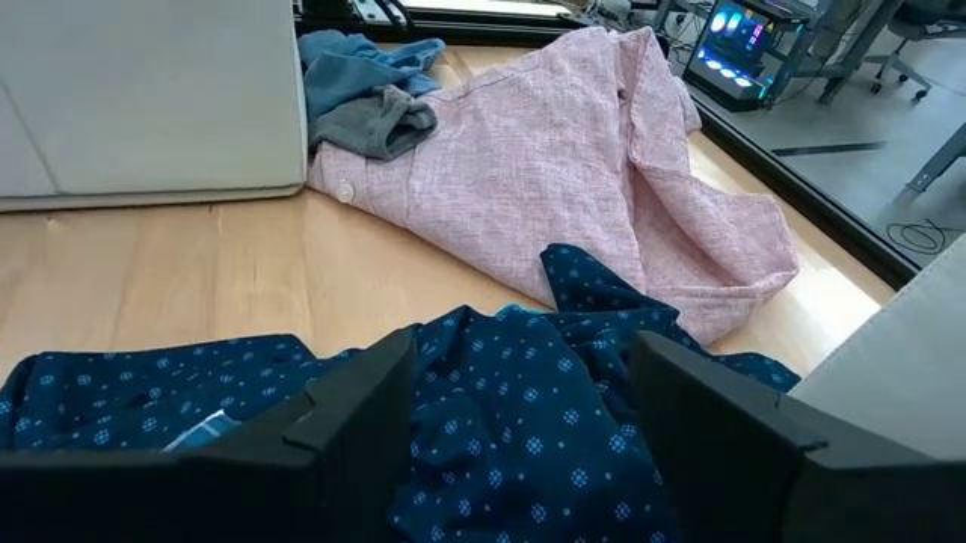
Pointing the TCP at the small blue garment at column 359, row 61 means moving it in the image up.
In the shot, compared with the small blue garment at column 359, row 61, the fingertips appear lower.
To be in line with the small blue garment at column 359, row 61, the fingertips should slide 0.10 m left.
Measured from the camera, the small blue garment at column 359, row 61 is 0.39 m away.
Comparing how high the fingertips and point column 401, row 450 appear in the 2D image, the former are higher.
